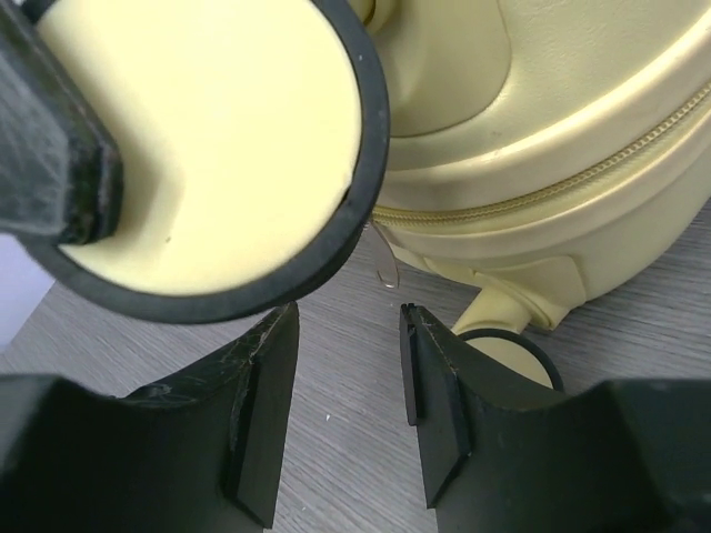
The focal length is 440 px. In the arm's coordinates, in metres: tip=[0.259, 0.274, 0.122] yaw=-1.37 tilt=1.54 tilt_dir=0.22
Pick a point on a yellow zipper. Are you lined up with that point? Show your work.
Yellow zipper: pixel (389, 217)
Going straight down, the gripper lands at: (458, 411)
Offset right in the image ≈ 0.024 m (measured in the arm's xy plane; from this camera angle, the point appears left of the landing spot)
Offset up in the image ≈ 0.026 m
Image right, in the arm's axes = (cos(yaw), sin(yaw)) = (cos(-1.37), sin(-1.37)) = (0.199, -0.980)
Image up, in the arm's axes = (-sin(yaw), cos(yaw)) = (0.980, 0.199)
Move = offset right × image right + offset up × image up = 0.024 × (0.199, -0.980) + 0.026 × (0.980, 0.199) = (0.030, -0.018) m
New position = tip + move = (0.259, 0.274) + (0.030, -0.018) = (0.289, 0.256) m
Distance to move = √(0.030² + (-0.018)²) = 0.035 m
Lined up (within 0.02 m)? 0.035 ≥ 0.02, so no
